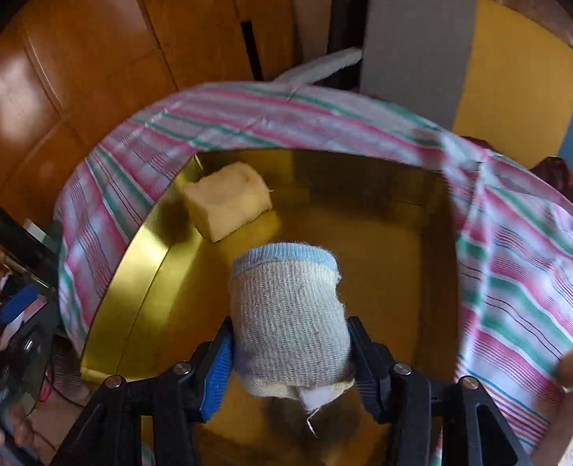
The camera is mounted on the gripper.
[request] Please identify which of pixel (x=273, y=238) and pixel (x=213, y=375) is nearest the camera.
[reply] pixel (x=213, y=375)
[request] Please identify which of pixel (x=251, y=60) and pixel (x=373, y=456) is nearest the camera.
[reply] pixel (x=373, y=456)
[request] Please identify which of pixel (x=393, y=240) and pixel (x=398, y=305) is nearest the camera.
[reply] pixel (x=398, y=305)
